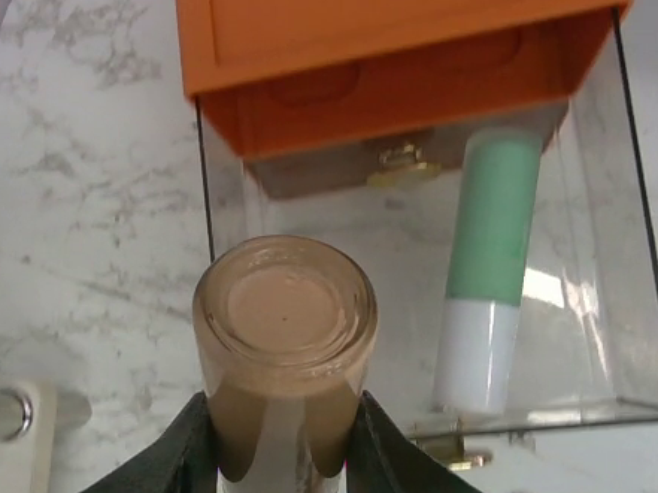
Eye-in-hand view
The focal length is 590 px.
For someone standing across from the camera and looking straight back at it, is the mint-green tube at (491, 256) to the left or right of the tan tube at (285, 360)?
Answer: Left.
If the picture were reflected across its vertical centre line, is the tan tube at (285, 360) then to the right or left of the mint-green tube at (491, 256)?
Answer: Right.
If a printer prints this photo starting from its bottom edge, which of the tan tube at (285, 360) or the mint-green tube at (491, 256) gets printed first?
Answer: The tan tube.
